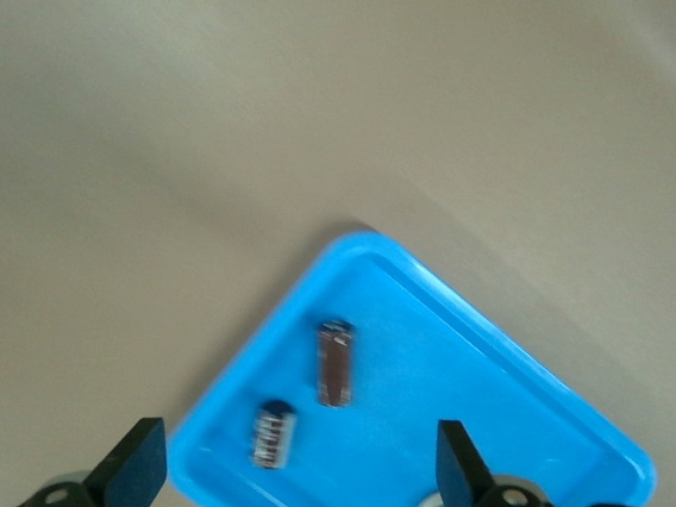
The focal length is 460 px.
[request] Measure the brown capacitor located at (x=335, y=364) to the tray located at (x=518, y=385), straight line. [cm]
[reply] 15.7 cm
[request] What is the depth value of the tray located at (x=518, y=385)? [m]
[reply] 0.377 m
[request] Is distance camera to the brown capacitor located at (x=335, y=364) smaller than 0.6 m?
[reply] Yes
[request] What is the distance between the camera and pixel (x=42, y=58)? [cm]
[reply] 33.4 cm
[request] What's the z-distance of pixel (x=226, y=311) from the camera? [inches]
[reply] 14.4 in
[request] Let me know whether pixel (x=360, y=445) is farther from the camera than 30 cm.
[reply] Yes
